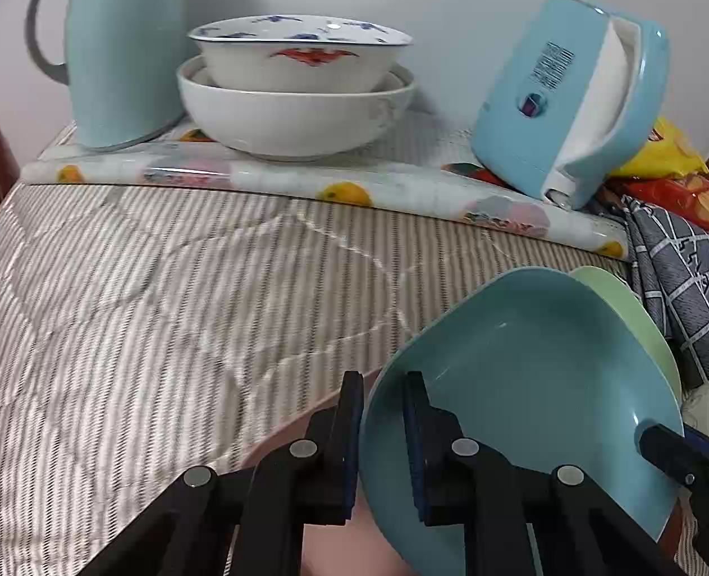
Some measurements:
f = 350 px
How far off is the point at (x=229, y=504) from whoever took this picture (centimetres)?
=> 6.5 centimetres
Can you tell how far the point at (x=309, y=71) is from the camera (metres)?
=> 0.183 metres
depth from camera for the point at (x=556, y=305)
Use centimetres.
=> 14.9 centimetres
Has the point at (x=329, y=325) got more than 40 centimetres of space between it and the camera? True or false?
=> false
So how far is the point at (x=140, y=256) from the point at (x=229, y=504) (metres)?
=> 0.190 metres
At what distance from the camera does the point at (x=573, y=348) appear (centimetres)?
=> 15.0 centimetres
